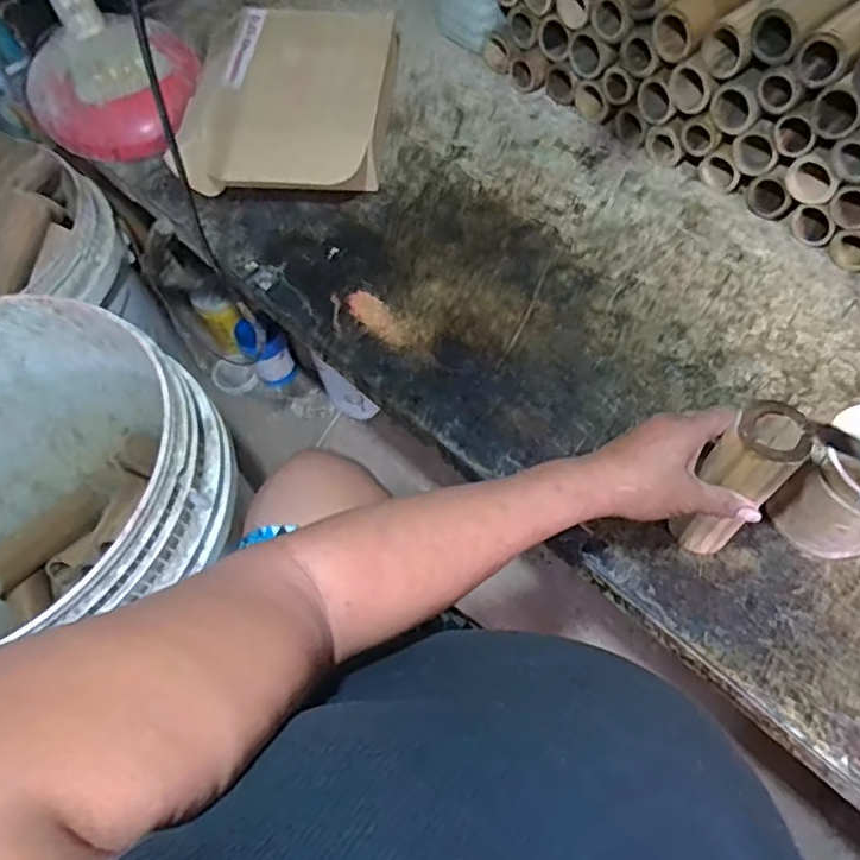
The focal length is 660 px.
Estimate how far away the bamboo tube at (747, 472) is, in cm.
54.2
